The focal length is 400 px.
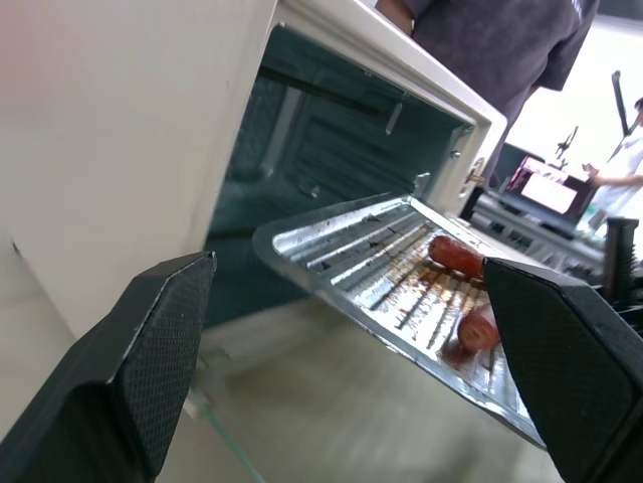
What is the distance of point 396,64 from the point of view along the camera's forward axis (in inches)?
7.65

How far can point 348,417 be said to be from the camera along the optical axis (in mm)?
245

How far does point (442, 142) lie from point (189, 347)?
1.218 feet

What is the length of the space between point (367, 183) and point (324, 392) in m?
0.253

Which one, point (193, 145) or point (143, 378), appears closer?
point (143, 378)

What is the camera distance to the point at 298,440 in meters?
0.216

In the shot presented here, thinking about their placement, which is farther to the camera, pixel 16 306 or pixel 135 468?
pixel 16 306

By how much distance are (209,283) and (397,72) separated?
6.18 inches

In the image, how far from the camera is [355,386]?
0.884 ft

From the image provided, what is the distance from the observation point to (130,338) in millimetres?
62

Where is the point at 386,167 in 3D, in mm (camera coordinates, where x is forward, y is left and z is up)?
(429, -70, 82)

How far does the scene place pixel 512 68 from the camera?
0.889 metres

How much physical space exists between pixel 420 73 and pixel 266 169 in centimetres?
25.8

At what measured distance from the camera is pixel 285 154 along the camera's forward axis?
45.2cm

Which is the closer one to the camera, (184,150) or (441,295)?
(184,150)

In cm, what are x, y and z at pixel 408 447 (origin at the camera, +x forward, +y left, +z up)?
(24.4, -5.4, -12.7)

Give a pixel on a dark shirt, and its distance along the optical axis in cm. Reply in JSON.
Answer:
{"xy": [501, 39], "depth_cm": 87.5}

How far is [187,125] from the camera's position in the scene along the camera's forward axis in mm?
138
